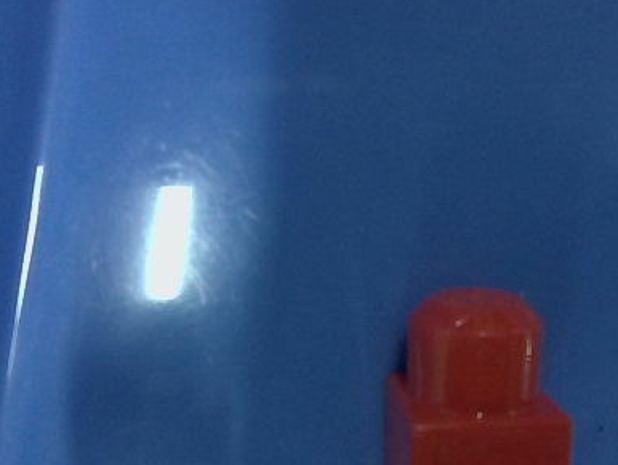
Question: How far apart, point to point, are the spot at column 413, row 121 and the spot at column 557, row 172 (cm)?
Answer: 3.4 centimeters

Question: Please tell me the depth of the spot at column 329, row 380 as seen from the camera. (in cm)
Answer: 17.0 centimeters

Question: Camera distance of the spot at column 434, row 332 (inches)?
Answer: 5.8 inches

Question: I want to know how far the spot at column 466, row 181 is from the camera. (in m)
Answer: 0.163 meters

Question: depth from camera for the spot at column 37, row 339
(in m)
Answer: 0.165 meters

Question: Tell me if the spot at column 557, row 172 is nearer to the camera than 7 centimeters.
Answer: Nope

